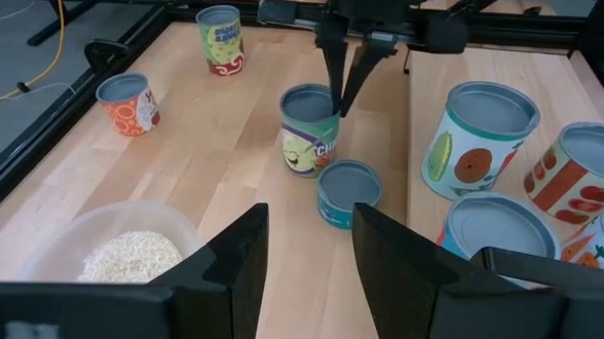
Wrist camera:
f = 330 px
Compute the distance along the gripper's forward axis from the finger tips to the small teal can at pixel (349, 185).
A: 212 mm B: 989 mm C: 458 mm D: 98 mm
A: 212 mm
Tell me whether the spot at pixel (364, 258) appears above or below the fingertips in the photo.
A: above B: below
B: below
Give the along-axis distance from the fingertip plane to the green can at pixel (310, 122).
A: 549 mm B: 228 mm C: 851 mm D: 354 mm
B: 228 mm
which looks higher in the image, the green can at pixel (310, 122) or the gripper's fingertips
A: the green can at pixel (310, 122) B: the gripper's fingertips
A: the green can at pixel (310, 122)
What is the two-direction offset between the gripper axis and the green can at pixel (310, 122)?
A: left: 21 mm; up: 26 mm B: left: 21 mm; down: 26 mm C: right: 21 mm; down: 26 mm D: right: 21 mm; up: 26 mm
C: right: 21 mm; down: 26 mm
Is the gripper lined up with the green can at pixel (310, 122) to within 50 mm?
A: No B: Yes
B: Yes
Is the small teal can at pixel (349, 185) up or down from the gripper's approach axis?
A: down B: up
A: down
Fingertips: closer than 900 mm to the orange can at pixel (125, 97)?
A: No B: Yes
B: Yes
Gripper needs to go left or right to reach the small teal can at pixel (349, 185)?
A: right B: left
A: right
